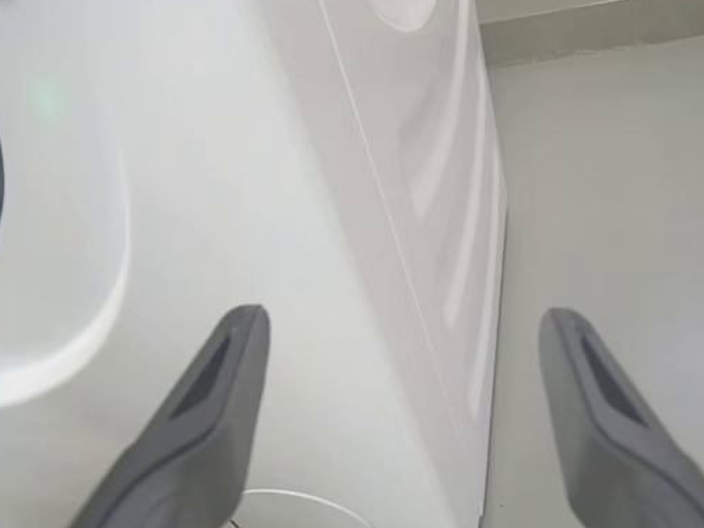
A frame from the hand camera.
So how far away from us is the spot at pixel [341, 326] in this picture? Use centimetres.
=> approx. 31 centimetres
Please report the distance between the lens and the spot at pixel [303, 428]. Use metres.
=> approx. 0.37 metres
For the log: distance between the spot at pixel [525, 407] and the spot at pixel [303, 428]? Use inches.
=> approx. 11 inches
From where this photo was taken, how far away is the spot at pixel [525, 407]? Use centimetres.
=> approx. 58 centimetres
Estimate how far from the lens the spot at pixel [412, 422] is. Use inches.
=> approx. 14 inches
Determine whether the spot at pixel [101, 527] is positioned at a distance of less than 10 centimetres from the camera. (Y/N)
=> Y
